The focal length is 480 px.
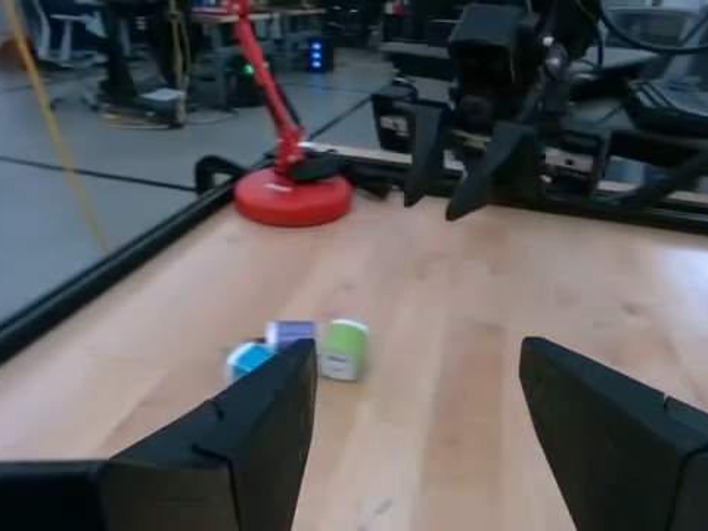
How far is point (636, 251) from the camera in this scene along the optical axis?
53.9 centimetres

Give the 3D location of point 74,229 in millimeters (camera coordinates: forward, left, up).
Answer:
(2267, 1300, 168)

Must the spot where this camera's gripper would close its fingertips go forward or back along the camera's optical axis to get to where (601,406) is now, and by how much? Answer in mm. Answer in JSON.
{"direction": "back", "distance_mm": 36}

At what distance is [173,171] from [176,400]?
113.20 inches

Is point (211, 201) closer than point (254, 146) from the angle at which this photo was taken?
Yes

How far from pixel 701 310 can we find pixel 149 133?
3851 millimetres

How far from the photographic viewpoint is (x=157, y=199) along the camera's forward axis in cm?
260.9

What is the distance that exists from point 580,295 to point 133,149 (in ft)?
11.140

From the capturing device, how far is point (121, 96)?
3975mm

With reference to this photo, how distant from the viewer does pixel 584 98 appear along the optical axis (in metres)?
0.949

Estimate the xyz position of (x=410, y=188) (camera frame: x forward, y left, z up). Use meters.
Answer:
(0.339, -0.041, 0.055)

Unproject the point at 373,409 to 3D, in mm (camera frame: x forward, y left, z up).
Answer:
(321, -14, -97)

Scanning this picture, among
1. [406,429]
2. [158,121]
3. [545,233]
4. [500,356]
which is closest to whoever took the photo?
[406,429]

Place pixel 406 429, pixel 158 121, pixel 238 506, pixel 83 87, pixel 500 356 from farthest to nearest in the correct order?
1. pixel 83 87
2. pixel 158 121
3. pixel 500 356
4. pixel 406 429
5. pixel 238 506

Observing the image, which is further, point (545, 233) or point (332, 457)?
point (545, 233)

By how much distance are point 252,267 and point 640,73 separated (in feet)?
3.710

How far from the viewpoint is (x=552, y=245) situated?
1.783 feet

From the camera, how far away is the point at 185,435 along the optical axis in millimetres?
64

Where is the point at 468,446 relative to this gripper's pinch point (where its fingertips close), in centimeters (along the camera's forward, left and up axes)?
(18.7, -5.8, -9.4)

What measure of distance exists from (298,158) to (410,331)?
0.967 feet

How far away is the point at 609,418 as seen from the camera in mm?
70

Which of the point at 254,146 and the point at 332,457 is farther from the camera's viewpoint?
the point at 254,146

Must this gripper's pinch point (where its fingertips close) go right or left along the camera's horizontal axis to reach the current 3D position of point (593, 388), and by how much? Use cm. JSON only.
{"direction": "right", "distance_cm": 2.4}

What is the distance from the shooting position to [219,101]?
14.163 ft

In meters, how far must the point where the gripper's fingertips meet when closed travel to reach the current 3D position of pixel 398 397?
0.233

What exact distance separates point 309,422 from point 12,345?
352 mm

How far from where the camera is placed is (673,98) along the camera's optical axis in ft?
2.748
